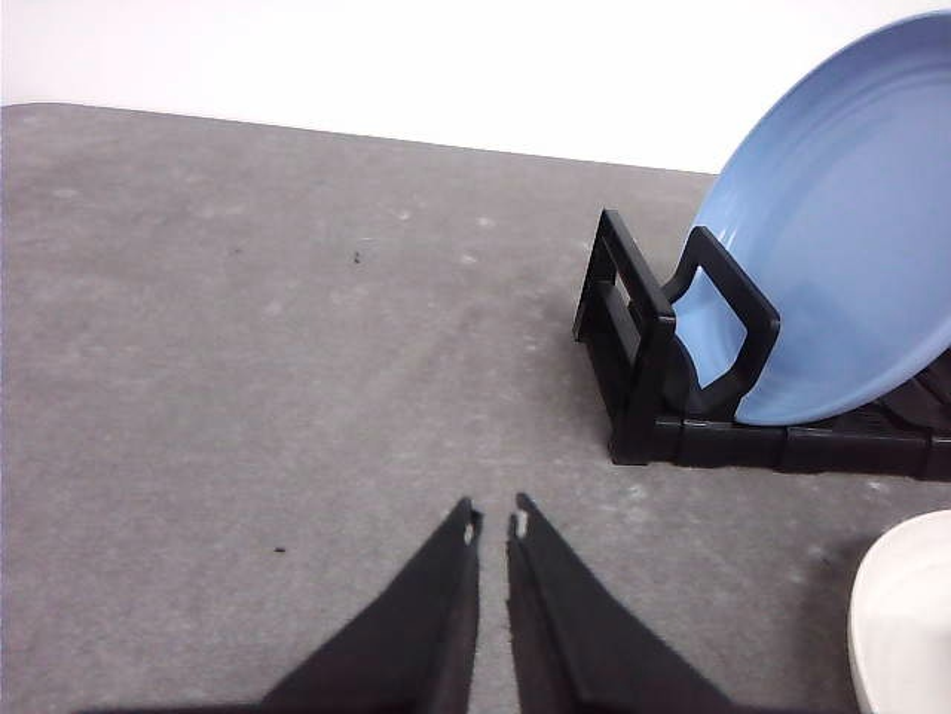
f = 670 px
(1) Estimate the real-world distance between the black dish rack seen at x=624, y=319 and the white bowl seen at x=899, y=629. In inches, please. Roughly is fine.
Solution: Approx. 7 in.
